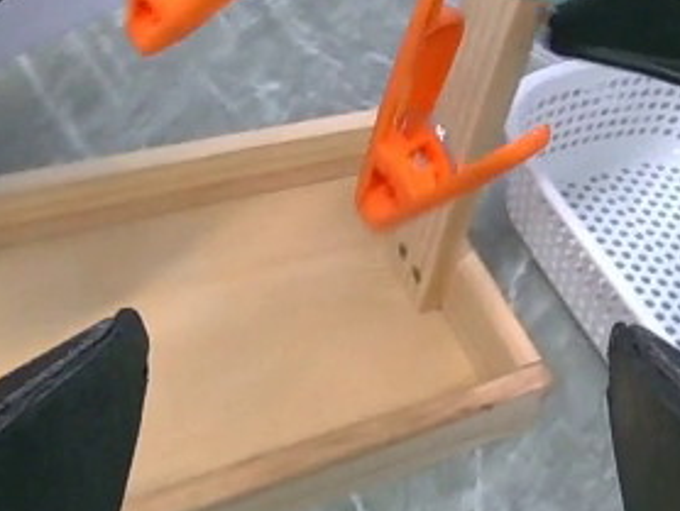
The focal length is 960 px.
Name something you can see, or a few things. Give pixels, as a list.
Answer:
- hanger (407, 162)

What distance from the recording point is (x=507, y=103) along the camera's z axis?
48.5 centimetres

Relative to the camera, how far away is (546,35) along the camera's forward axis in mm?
247

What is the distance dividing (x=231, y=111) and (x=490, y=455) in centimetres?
32.2

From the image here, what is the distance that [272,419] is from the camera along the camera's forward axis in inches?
21.70

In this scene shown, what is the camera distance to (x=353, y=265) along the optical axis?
0.632m

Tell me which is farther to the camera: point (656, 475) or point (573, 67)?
point (573, 67)

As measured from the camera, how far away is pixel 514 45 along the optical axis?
17.91 inches

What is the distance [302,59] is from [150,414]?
341 millimetres

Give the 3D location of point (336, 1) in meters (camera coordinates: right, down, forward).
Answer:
(-0.002, -0.220, 0.825)

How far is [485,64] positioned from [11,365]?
0.310m

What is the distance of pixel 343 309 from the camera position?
60.8 cm

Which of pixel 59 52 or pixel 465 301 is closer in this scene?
pixel 465 301

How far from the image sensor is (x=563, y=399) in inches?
23.36

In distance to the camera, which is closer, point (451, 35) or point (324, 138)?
point (451, 35)

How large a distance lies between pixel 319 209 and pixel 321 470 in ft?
0.703

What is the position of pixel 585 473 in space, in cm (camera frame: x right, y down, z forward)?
(14.6, 12.9, 56.3)

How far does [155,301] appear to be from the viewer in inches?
23.28
